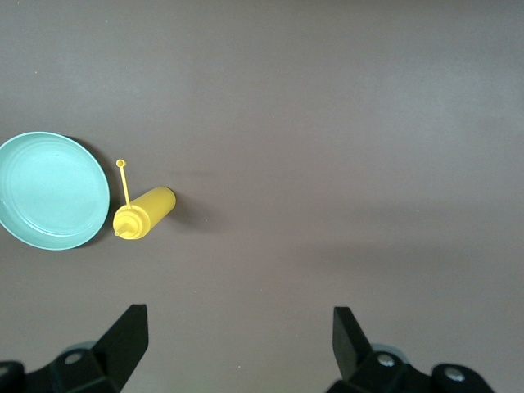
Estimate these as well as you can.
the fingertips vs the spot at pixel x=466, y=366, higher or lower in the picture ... Higher.
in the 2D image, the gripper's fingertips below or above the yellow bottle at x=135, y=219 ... Below.
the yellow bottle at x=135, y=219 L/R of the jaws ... Left.
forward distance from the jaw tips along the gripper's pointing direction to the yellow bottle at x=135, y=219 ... 0.241 m.
